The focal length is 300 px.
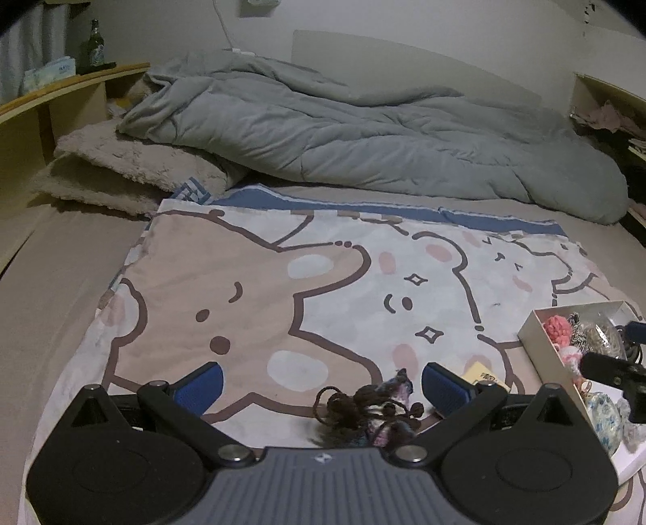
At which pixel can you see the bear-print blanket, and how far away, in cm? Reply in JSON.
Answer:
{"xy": [323, 283], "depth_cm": 40.6}

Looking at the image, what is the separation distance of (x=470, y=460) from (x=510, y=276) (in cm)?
51.8

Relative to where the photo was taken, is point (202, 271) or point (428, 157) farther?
point (428, 157)

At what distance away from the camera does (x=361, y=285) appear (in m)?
0.408

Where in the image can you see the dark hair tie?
(370, 408)

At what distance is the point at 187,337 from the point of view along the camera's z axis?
1.057 ft

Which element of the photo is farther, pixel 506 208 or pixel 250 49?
pixel 250 49

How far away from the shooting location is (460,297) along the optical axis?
407mm

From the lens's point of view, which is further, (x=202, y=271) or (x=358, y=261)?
(x=358, y=261)

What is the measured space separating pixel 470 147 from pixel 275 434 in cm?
84.1

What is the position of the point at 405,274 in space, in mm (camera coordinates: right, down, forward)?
(122, -29, 429)

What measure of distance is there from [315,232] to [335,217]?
5.1 centimetres

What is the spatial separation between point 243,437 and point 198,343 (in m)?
0.123

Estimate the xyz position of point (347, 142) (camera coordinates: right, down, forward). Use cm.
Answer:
(5.9, -35.7, 64.1)

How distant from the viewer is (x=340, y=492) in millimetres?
49

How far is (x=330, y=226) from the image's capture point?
0.490m

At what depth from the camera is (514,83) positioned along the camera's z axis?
2.966ft

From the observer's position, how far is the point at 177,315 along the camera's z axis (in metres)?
0.339

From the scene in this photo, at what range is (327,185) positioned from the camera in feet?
2.188
